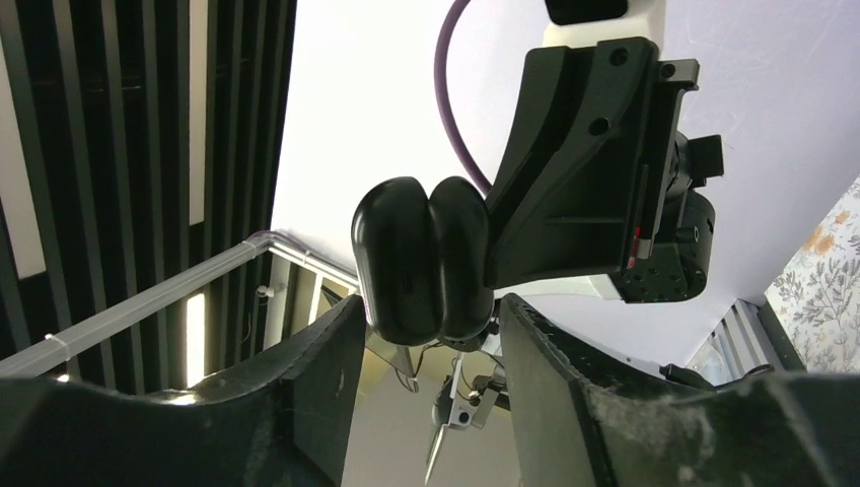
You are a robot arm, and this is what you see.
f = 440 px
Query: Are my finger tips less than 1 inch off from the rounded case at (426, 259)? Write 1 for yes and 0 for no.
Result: 1
